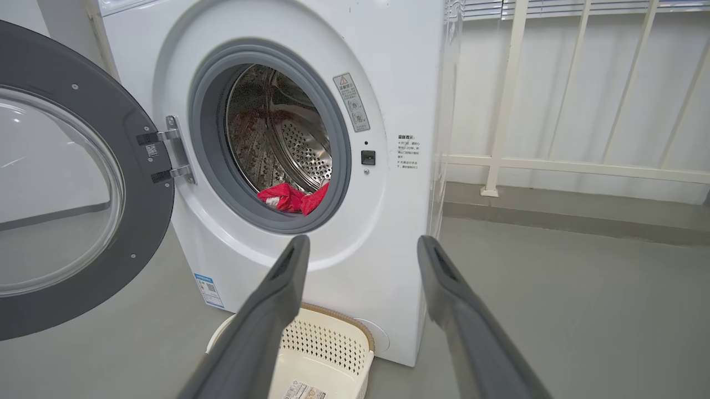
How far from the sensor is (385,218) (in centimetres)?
44.0

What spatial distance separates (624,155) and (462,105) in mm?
692

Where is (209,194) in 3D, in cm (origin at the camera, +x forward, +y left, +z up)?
(59.7, 31.6, 6.0)

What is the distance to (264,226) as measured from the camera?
57.8 cm

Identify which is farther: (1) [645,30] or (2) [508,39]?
(2) [508,39]

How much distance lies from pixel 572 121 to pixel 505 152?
0.277m

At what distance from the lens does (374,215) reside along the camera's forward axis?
457mm

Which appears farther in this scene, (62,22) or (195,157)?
(62,22)

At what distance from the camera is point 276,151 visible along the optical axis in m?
0.900

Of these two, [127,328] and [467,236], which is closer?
[127,328]

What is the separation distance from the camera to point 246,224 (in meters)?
0.596

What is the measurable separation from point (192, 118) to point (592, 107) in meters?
1.415

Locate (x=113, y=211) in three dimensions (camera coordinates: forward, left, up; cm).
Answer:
(47.7, 42.7, 1.8)

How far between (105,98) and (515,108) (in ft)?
4.483

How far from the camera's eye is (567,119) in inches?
43.73

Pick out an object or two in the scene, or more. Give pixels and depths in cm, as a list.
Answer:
- pale railing (583, 168): 109.4 cm

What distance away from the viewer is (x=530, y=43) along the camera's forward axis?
105.8 cm

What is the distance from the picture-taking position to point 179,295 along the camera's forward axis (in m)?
0.868
